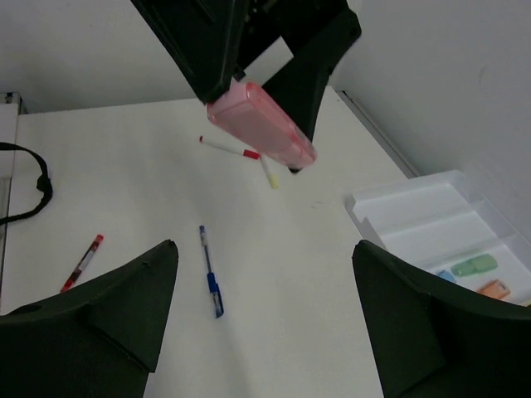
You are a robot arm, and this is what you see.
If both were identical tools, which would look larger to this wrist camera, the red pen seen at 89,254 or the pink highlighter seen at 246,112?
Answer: the pink highlighter
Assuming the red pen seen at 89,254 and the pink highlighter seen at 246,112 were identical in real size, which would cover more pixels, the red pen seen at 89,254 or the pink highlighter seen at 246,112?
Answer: the pink highlighter
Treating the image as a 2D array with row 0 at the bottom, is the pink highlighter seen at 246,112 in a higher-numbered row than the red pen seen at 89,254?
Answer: yes
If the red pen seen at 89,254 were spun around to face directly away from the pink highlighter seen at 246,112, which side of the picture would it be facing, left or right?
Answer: left
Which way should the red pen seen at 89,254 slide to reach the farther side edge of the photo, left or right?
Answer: right
